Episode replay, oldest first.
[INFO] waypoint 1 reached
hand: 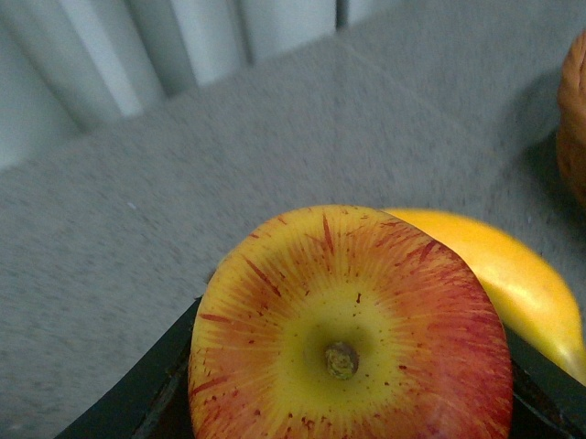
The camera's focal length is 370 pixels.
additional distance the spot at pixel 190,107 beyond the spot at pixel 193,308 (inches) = 9.1
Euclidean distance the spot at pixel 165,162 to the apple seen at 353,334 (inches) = 9.8
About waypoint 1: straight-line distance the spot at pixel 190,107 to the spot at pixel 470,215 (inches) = 9.4
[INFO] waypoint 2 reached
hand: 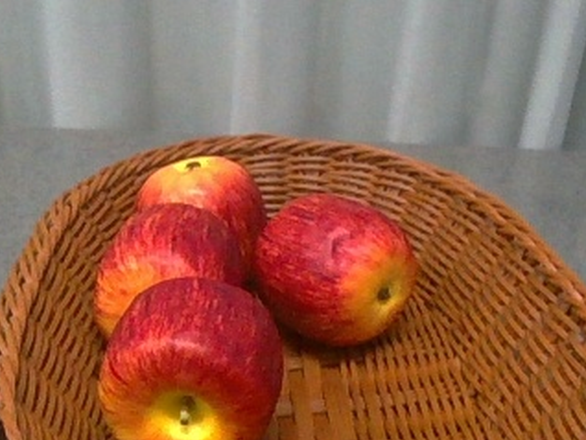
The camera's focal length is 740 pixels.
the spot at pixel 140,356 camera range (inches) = 9.4
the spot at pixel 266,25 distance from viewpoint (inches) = 24.7
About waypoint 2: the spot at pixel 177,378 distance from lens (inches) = 9.4
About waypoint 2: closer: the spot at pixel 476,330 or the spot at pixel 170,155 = spot at pixel 476,330
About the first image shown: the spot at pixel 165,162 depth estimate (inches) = 11.0
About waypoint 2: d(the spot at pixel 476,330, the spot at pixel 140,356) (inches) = 7.0
